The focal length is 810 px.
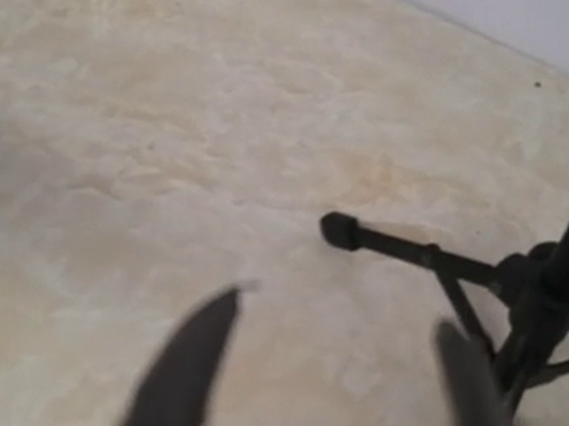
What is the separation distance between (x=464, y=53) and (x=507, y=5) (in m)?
0.040

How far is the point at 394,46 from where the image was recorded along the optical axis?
49.1cm

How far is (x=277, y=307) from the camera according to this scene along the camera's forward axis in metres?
0.350

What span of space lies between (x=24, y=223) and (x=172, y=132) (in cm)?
9.4

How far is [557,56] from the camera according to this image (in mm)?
490

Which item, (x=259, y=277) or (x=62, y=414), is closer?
(x=62, y=414)

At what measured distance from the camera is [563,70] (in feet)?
1.617

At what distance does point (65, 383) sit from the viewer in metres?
0.313

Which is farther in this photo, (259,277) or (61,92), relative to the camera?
(61,92)

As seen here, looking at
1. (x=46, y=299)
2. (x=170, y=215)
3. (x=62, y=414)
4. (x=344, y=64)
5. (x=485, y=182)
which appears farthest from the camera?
(x=344, y=64)

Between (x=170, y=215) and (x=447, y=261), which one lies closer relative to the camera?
(x=447, y=261)

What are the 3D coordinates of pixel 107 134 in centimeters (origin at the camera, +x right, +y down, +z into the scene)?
(-9.2, -4.1, 41.3)

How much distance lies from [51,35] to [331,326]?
0.828ft

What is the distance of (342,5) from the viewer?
51.7 centimetres

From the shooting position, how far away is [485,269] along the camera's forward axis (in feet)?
0.987

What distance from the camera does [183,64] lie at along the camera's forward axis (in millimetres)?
458

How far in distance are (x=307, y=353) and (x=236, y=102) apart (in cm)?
16.2

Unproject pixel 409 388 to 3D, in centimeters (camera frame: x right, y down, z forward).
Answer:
(5.1, 7.2, 32.8)

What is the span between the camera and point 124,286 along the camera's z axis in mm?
348

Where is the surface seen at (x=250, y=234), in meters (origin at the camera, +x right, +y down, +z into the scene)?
(-0.016, 0.010, 0.376)

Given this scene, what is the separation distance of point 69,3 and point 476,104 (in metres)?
0.256

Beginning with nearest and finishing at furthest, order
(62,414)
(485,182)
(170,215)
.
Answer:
(62,414), (170,215), (485,182)
